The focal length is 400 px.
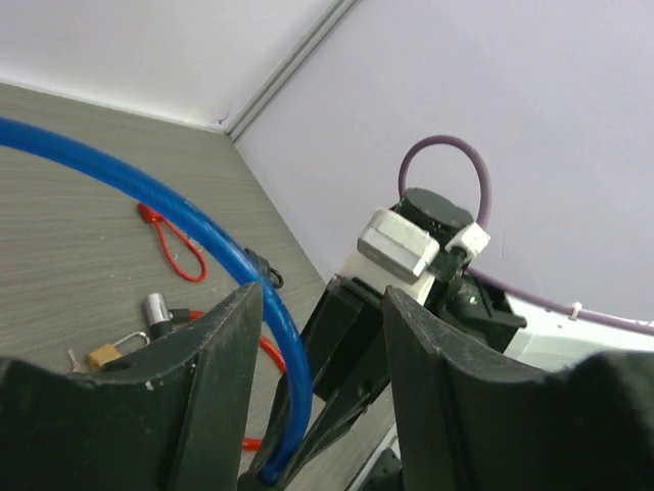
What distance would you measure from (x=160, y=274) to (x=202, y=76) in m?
0.447

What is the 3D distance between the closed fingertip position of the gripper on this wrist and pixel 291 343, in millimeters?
59

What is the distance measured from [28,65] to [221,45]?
31.4cm

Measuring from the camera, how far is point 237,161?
0.894 metres

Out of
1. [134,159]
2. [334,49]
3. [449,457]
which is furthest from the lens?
[334,49]

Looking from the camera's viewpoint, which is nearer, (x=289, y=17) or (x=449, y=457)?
(x=449, y=457)

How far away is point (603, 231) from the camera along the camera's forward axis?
668 millimetres

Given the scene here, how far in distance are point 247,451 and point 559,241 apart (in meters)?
0.606

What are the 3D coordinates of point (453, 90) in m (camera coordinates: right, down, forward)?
(0.238, -0.296, 0.752)

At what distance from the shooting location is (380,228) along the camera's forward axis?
0.749 feet

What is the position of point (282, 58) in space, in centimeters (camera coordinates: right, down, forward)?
(-9.8, -41.3, 87.4)

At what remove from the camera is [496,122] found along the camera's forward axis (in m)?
0.725

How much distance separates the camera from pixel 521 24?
2.269 ft

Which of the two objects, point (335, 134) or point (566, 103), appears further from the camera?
point (335, 134)

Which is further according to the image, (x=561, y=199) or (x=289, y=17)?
(x=289, y=17)

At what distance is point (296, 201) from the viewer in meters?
0.922

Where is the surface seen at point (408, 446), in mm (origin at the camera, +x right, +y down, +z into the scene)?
(20, 48, 96)

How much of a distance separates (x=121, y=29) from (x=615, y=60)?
0.782 meters

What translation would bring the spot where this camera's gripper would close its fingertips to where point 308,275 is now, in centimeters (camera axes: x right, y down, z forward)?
(-3.6, 4.0, 66.2)

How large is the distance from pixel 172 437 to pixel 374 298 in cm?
20.8

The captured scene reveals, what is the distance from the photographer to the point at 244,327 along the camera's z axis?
0.367 feet

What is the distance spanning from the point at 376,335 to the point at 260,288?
0.131 metres

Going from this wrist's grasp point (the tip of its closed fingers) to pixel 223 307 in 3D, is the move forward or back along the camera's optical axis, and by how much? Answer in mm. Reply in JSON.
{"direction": "back", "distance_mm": 34}

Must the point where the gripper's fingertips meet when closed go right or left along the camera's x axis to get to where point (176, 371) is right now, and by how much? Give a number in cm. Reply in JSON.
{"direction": "left", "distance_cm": 2.4}

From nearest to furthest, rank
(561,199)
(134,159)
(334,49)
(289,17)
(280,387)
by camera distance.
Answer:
(280,387), (134,159), (561,199), (289,17), (334,49)

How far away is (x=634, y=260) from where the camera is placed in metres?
0.653

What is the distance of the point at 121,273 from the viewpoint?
0.491m
